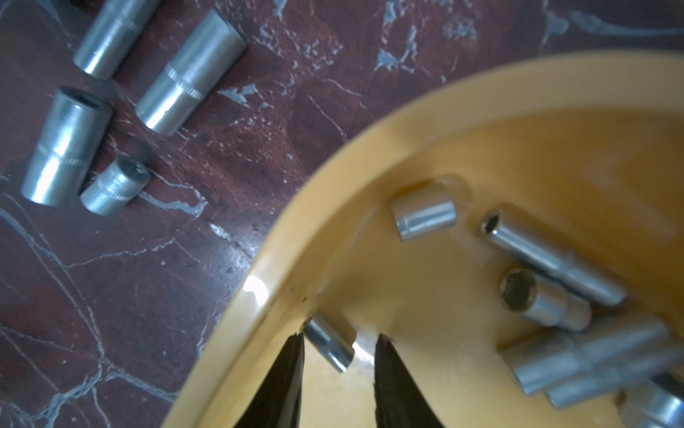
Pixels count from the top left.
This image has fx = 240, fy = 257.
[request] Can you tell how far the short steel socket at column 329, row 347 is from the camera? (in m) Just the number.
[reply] 0.100
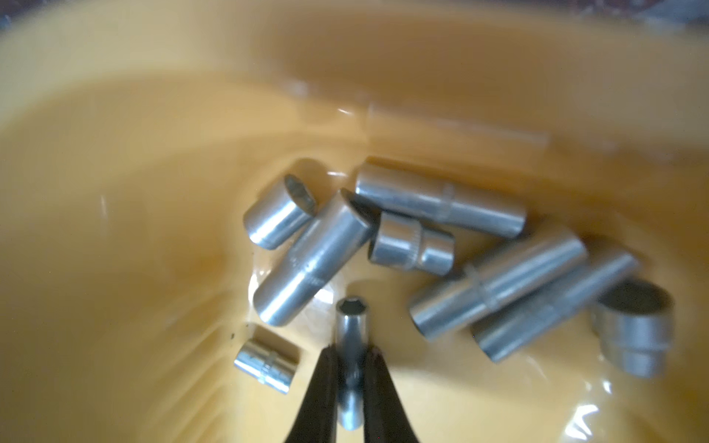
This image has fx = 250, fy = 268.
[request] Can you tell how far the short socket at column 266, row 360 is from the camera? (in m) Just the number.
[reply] 0.100
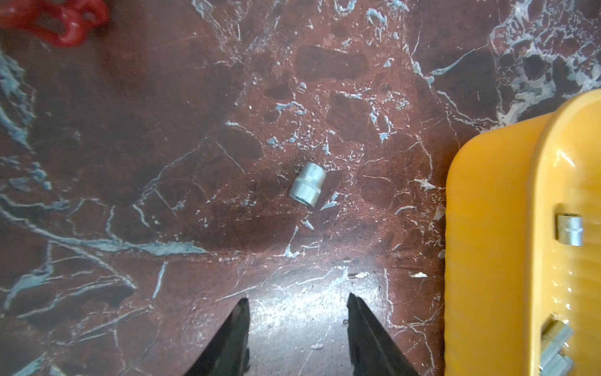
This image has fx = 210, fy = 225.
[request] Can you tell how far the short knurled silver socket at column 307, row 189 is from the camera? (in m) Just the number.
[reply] 0.129
